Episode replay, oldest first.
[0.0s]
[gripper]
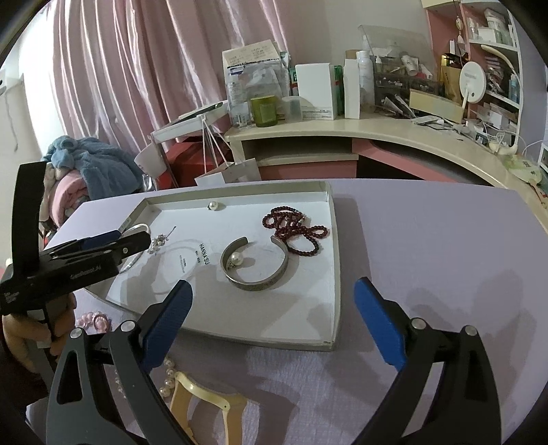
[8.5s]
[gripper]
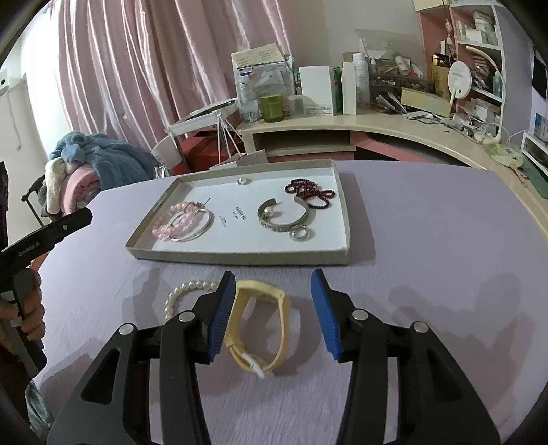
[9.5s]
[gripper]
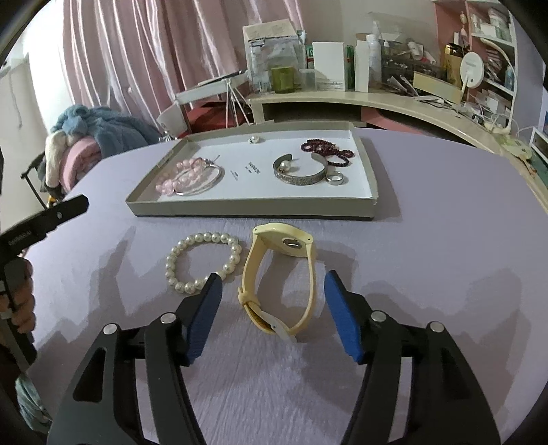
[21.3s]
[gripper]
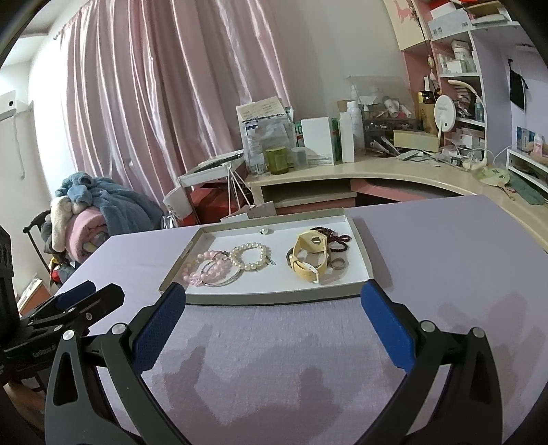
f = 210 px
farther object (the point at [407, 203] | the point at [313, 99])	point at [313, 99]
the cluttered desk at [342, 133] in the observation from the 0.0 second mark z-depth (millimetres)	518
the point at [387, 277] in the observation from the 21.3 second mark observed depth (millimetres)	248
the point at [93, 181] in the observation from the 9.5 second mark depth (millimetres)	407
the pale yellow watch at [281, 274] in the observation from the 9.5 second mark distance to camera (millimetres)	165
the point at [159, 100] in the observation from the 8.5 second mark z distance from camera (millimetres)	845
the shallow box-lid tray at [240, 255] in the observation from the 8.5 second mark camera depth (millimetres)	215
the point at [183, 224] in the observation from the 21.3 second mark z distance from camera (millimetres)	868
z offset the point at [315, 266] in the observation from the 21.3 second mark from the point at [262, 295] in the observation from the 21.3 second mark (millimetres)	47
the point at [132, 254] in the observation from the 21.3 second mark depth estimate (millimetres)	451
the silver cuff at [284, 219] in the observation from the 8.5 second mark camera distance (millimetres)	278
